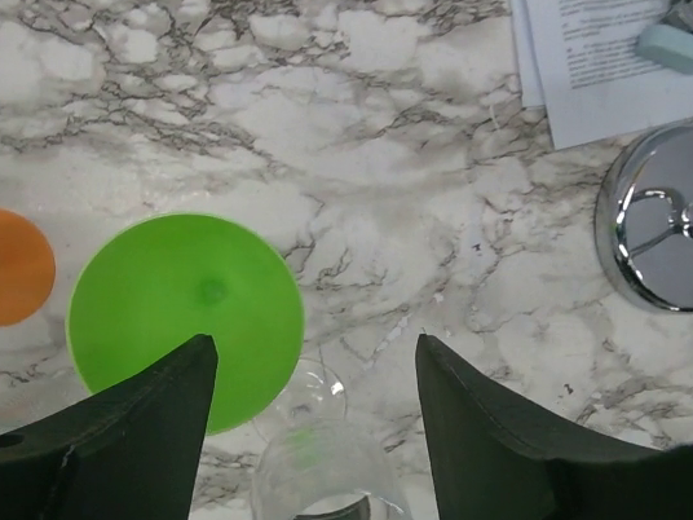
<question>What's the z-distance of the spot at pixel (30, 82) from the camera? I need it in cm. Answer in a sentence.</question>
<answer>The range from the camera to the spot at pixel (30, 82) is 31.5 cm.</answer>
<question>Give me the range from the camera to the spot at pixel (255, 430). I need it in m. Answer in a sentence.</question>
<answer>The estimated depth of the spot at pixel (255, 430) from the camera is 0.351 m.</answer>
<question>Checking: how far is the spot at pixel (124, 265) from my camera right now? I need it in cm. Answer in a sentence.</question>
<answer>The spot at pixel (124, 265) is at a depth of 18.1 cm.</answer>
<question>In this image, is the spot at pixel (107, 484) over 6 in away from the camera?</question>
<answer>No.</answer>
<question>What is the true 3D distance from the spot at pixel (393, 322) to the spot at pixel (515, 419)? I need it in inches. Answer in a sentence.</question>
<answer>The Euclidean distance from the spot at pixel (393, 322) to the spot at pixel (515, 419) measures 11.1 in.</answer>
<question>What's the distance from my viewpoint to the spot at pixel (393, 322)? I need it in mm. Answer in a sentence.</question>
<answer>From where the picture was taken, the spot at pixel (393, 322) is about 366 mm away.</answer>
